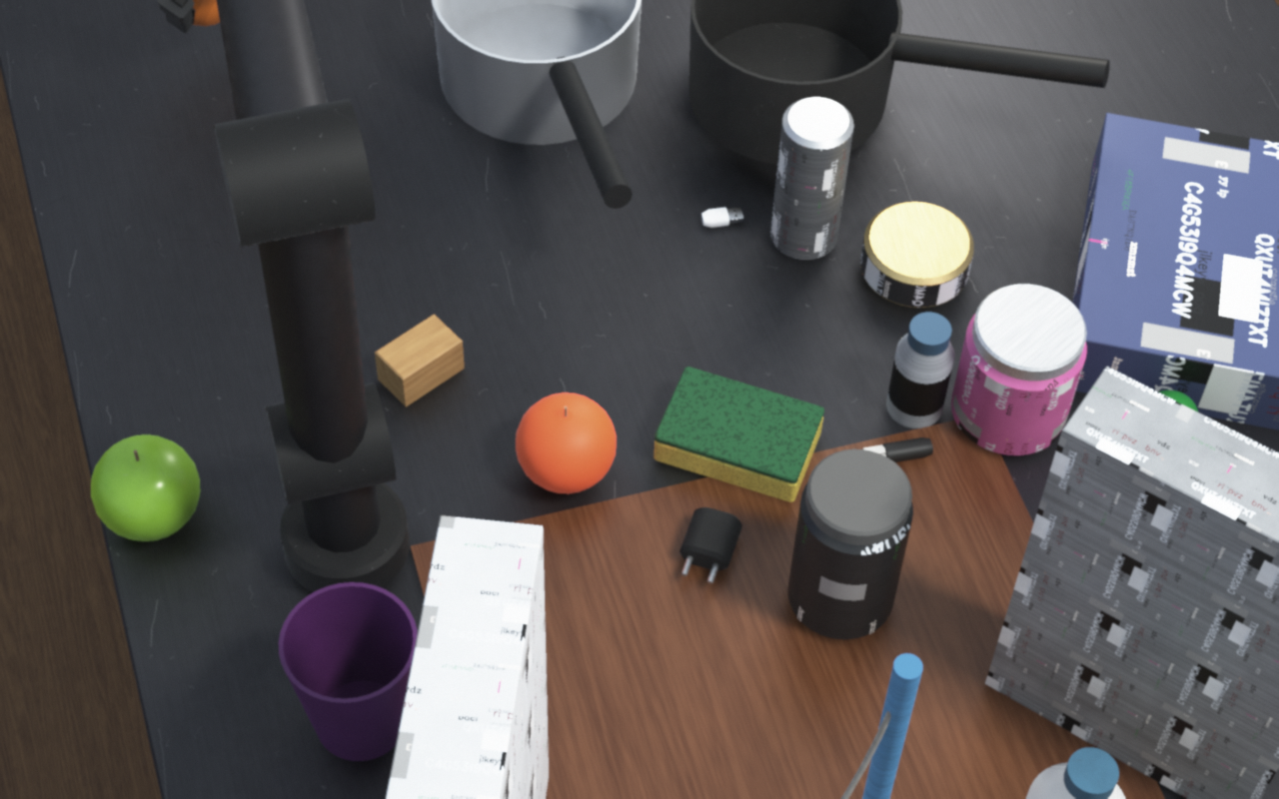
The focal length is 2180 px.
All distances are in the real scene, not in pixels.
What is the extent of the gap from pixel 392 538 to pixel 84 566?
93.9cm

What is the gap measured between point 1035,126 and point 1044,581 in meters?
0.563

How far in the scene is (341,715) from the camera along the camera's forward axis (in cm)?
137.3

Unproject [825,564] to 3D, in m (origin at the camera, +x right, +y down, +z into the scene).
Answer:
(0.122, 0.109, 1.433)

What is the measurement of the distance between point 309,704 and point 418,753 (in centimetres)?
28.2

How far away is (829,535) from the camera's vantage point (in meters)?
1.411

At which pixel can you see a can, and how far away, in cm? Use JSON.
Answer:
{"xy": [916, 255], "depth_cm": 167.2}

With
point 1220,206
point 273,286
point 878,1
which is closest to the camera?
point 273,286

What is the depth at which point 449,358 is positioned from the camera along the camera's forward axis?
1.616 meters

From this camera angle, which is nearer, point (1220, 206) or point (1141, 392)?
point (1141, 392)

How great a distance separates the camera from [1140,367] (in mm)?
1602

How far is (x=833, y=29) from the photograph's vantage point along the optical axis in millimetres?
1856

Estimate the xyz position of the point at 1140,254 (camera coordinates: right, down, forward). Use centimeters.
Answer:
(37.8, -11.0, 164.3)

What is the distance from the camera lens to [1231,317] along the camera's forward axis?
1609 mm

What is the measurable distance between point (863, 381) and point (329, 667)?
18.24 inches

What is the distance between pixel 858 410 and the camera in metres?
1.626

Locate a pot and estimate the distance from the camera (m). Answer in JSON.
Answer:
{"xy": [825, 54], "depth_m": 1.844}

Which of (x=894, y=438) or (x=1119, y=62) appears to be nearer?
(x=894, y=438)

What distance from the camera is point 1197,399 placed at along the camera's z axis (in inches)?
63.63
